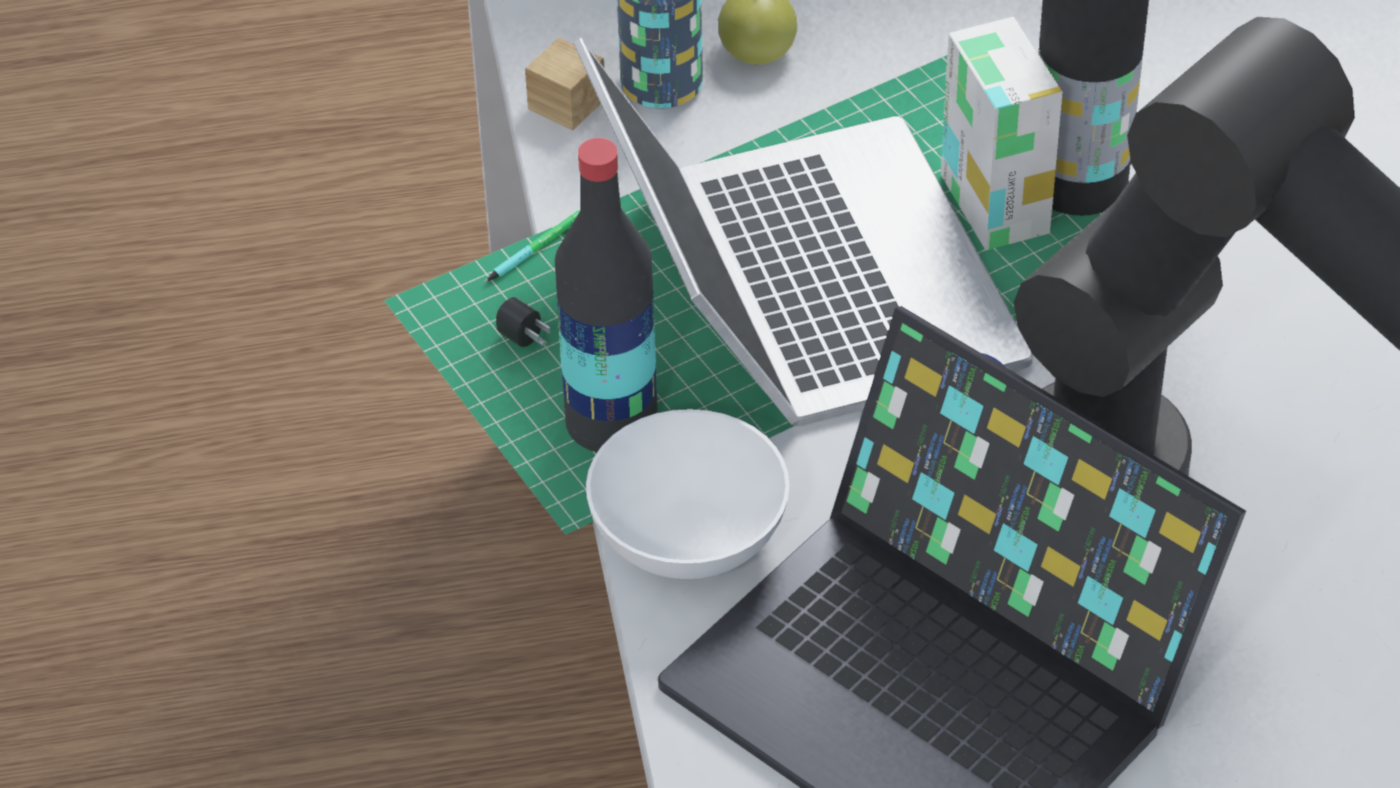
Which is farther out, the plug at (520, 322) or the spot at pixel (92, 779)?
The spot at pixel (92, 779)
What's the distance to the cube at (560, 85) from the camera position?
2.89 m
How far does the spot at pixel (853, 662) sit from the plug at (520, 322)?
0.43 m
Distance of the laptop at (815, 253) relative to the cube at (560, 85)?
0.29 m
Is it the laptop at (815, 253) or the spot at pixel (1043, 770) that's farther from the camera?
The laptop at (815, 253)
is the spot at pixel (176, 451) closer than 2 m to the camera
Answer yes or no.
No
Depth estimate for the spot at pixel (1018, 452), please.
2.47 m
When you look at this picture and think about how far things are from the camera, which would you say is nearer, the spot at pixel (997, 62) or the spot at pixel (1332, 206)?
The spot at pixel (1332, 206)
